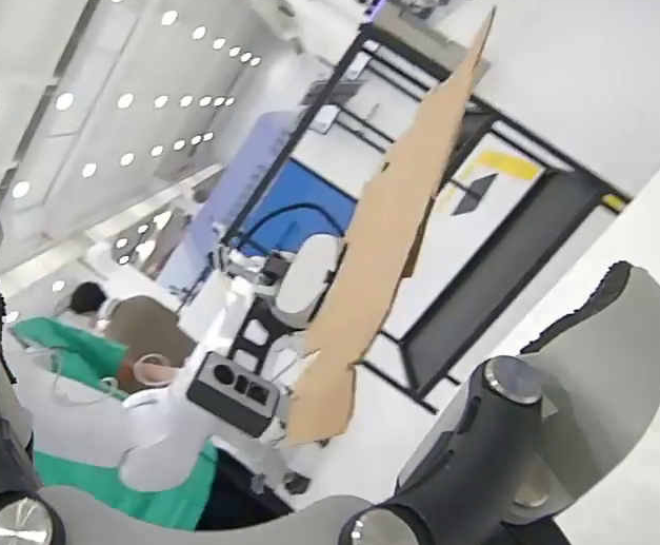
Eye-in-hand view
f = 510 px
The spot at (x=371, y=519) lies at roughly 6.7cm from the camera.
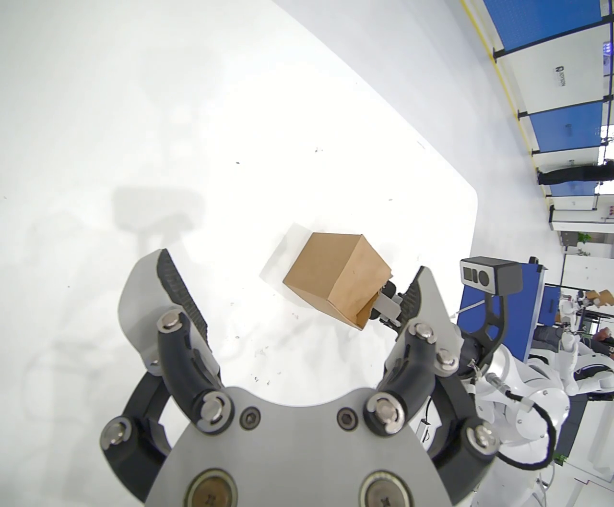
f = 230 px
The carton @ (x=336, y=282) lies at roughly 24.0cm from the camera.
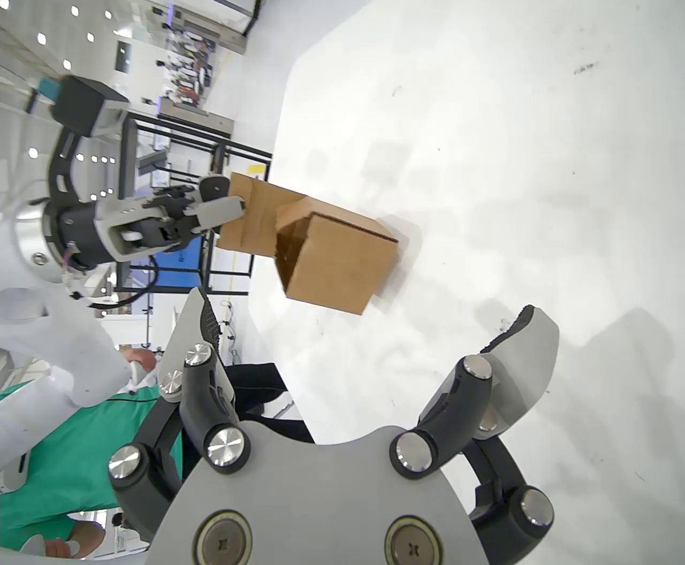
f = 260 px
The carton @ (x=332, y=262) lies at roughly 23.5cm from the camera.
